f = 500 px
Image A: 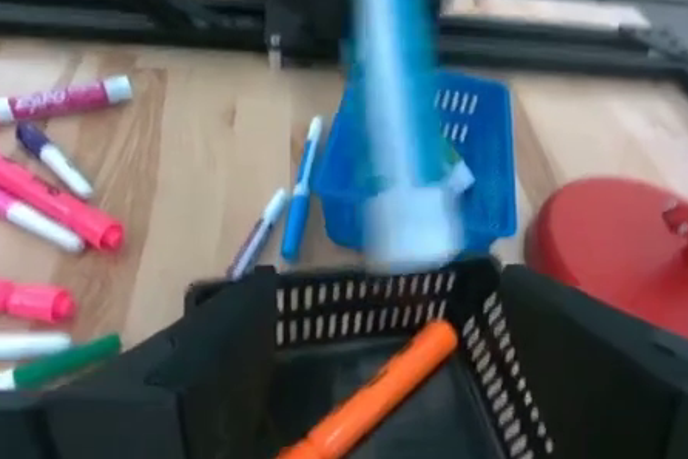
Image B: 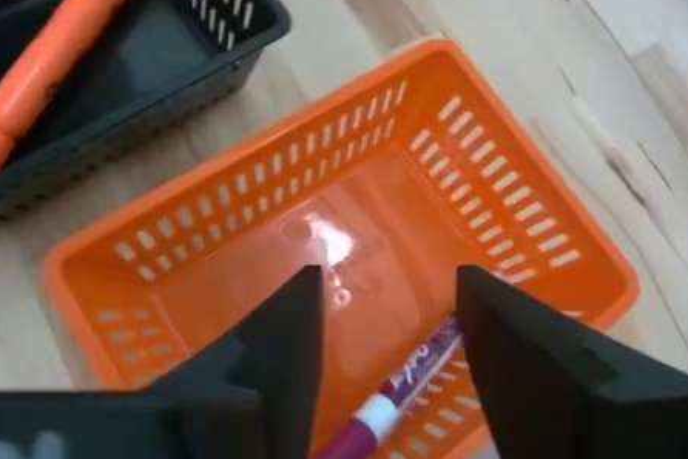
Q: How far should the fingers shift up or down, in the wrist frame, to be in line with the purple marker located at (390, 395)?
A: Down by 6.7 cm
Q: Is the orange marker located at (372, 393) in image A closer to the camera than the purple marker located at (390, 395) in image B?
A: No
